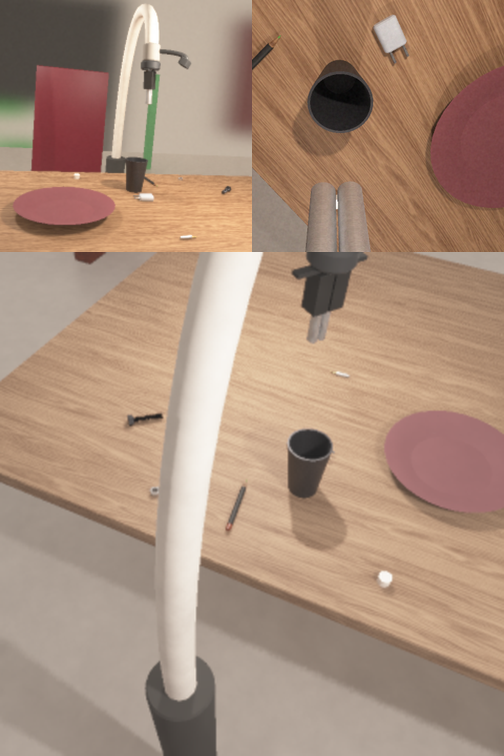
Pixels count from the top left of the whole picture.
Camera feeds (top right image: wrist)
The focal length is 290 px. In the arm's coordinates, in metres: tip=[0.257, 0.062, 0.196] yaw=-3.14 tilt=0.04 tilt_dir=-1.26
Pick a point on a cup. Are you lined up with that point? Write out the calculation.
Cup: pixel (340, 98)
Spot straight below the gripper: (335, 63)
Error right in the image: about 0.005 m
Error up in the image: about -0.045 m
Image right, in the arm's axes = (cos(yaw), sin(yaw)) = (cos(-3.14), sin(-3.14)) = (-1.000, -0.002)
Image up, in the arm's axes = (-sin(yaw), cos(yaw)) = (0.002, -1.000)
Move = error right * image right + error up * image up = 0.005 * (-1.000, -0.002) + (-0.045) * (0.002, -1.000) = (-0.005, 0.045) m
New position = tip + move = (0.257, 0.062) + (-0.005, 0.045) = (0.252, 0.107) m
Distance to move = sqrt((-0.005)^2 + 0.045^2) = 0.045 m
Lined up (within 0.02 m)? 0.045 >= 0.02, so no
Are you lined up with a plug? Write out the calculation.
Plug: pixel (390, 36)
Spot straight below the gripper: (335, 63)
Error right in the image: about 0.072 m
Error up in the image: about 0.039 m
Image right, in the arm's axes = (cos(yaw), sin(yaw)) = (cos(-3.14), sin(-3.14)) = (-1.000, -0.002)
Image up, in the arm's axes = (-sin(yaw), cos(yaw)) = (0.002, -1.000)
Move = error right * image right + error up * image up = 0.072 * (-1.000, -0.002) + 0.039 * (0.002, -1.000) = (-0.072, -0.039) m
New position = tip + move = (0.257, 0.062) + (-0.072, -0.039) = (0.185, 0.023) m
Distance to move = sqrt((-0.072)^2 + (-0.039)^2) = 0.082 m
Lined up (within 0.02 m)? 0.082 >= 0.02, so no
